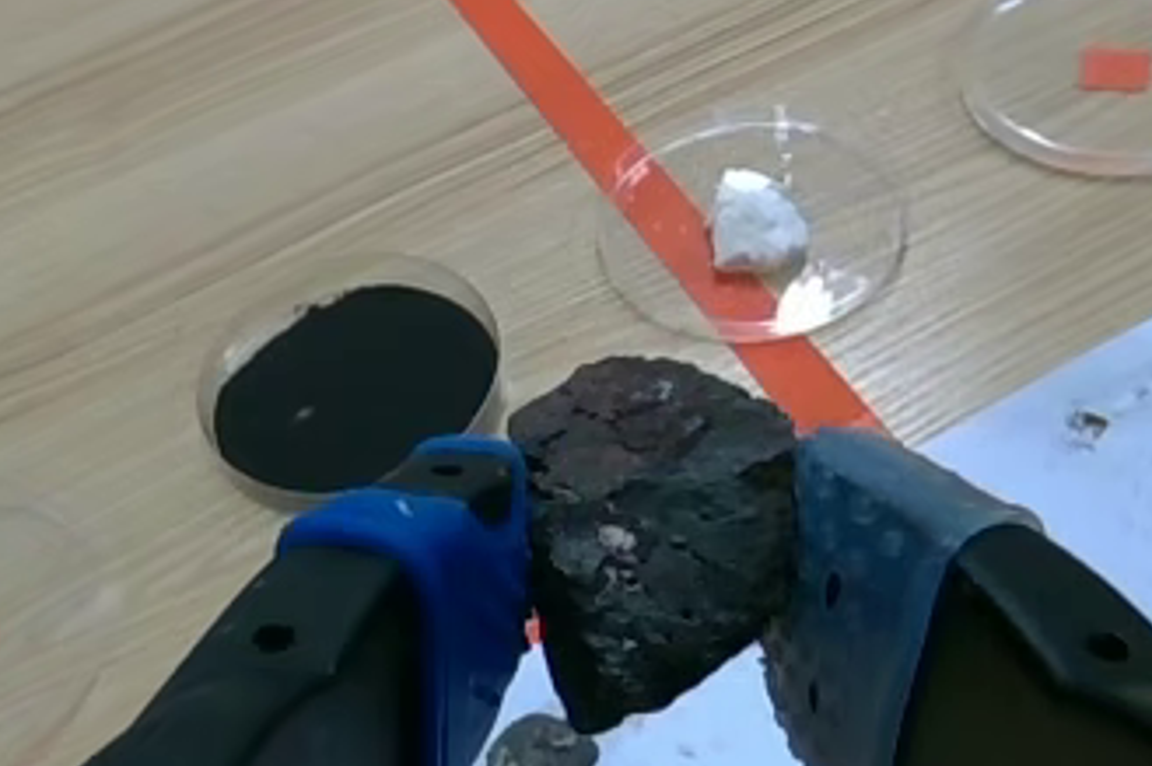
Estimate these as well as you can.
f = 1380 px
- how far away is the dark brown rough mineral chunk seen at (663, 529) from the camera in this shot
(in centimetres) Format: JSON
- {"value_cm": 13}
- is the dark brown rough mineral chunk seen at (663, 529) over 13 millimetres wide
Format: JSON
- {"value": true}
